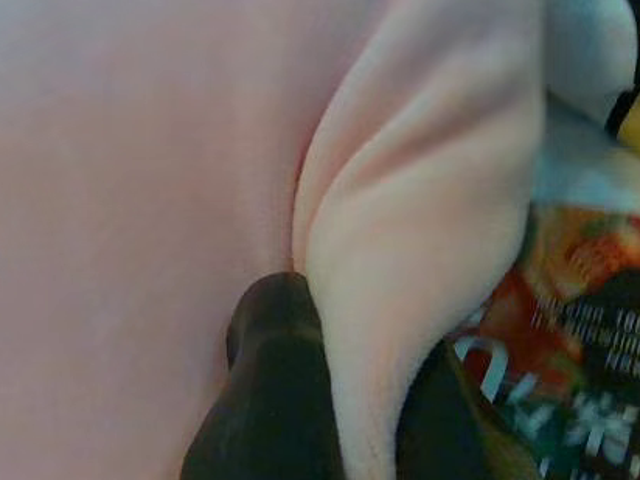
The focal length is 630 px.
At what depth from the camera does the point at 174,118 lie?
10.5 centimetres

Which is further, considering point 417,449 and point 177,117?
point 177,117

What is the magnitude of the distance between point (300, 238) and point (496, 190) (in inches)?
1.16

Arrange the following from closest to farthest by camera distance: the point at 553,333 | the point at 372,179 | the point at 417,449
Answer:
the point at 417,449, the point at 372,179, the point at 553,333

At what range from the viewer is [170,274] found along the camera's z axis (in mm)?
101

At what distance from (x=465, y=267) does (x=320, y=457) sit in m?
0.034

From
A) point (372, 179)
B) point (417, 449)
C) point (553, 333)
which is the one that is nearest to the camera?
point (417, 449)

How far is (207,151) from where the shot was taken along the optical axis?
0.103m

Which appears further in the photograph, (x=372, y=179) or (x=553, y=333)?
(x=553, y=333)

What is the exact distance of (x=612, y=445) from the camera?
163mm

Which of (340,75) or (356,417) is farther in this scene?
(340,75)

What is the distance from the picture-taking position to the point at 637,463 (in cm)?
15.8

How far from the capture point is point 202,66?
4.16 inches

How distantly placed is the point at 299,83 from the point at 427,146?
24mm

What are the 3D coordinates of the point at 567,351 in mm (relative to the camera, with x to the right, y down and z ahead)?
(70, 32, 182)

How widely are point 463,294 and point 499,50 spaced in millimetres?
45

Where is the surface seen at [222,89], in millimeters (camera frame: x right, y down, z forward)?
(-16, -25, 104)

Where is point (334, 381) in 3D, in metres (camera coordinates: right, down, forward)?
(0.001, 0.015, 0.065)

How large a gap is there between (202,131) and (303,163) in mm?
19

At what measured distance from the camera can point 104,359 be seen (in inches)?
3.84

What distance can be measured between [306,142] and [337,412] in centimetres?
5.1

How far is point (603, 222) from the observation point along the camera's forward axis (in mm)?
206

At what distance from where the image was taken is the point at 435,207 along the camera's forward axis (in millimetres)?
87
